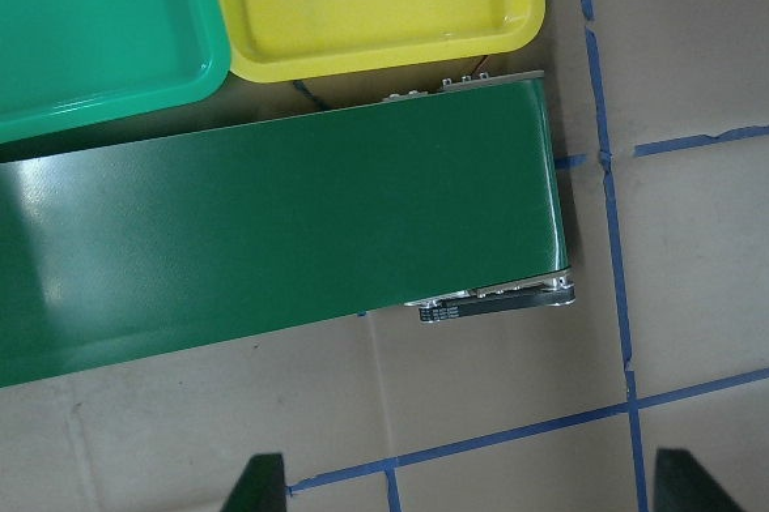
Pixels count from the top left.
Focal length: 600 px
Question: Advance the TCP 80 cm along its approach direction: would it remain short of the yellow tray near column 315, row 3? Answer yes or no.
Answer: No

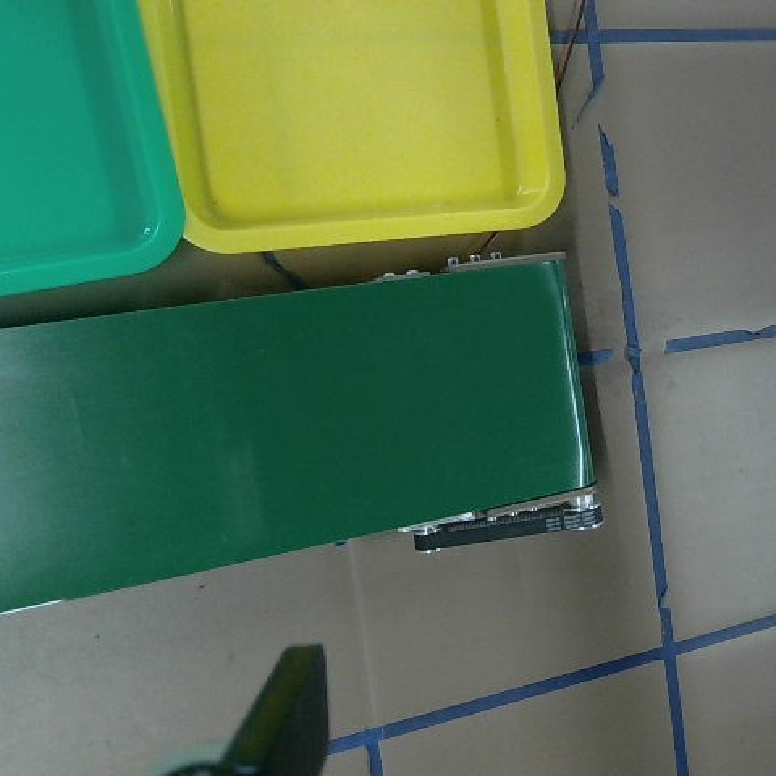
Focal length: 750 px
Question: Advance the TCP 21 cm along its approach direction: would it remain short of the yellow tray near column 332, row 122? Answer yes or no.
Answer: Yes

